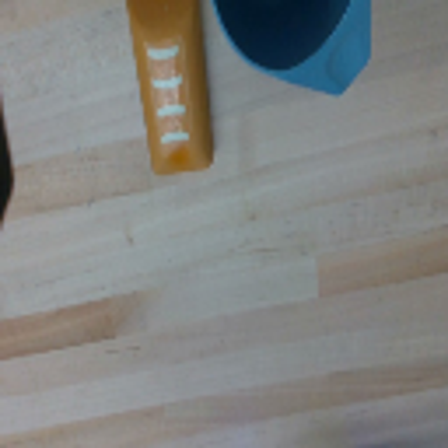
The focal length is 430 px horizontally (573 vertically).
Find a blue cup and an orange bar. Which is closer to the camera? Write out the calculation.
Blue cup: at (299, 40), depth ~ 23.9 cm
Orange bar: at (173, 96), depth ~ 30.6 cm
Comparison: 23.9 < 30.6
Answer: blue cup
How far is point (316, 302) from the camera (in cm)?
39.6
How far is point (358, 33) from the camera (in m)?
0.22
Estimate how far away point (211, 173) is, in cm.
35.1
